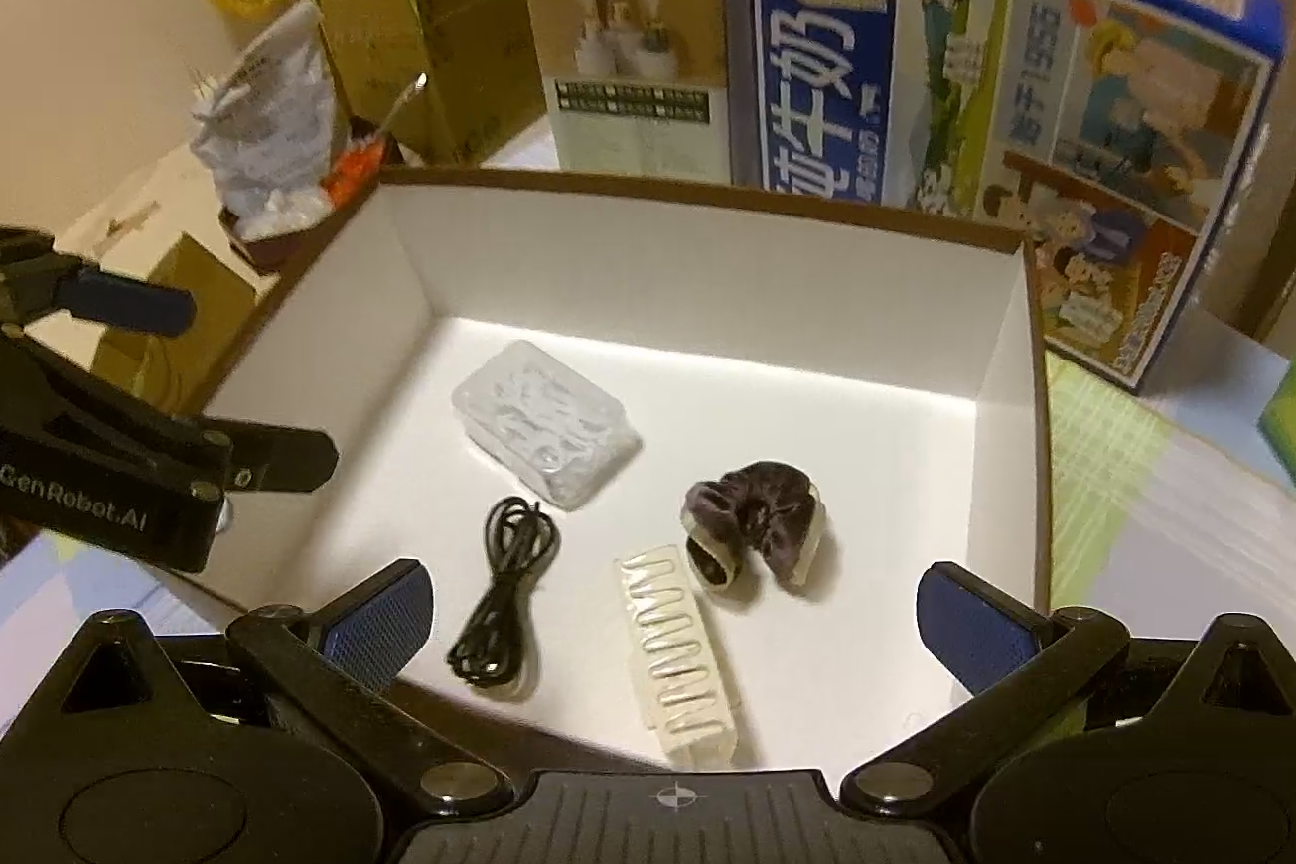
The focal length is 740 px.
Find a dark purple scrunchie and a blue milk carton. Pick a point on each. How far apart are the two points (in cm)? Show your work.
Dark purple scrunchie: at (761, 517), depth: about 31.2 cm
Blue milk carton: at (1004, 100), depth: about 31.8 cm
Difference in the image plane: about 23.1 cm
Depth difference = 31.8 - 31.2 = 0.6 cm
Straight-line distance = sqrt(difference in the image plane^2 + depth difference^2) = sqrt(23.1^2 + 0.6^2) = 23.1 cm
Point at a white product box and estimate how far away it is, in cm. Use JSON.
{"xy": [634, 51], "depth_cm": 43.2}
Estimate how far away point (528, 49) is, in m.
1.18
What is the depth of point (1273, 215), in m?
0.94
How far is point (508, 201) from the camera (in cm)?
36.6
